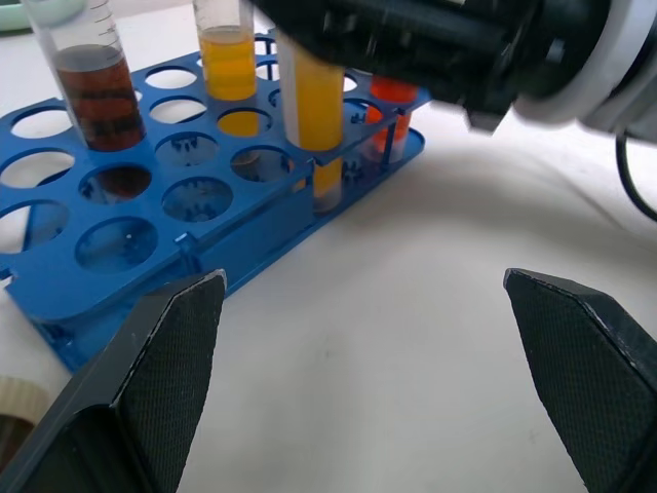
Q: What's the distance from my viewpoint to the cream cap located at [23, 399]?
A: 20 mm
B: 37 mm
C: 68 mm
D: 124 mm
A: D
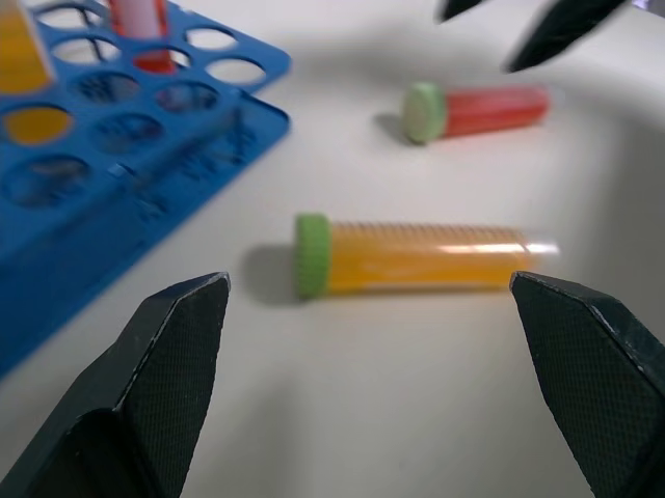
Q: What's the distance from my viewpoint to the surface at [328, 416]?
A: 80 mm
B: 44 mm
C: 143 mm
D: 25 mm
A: C
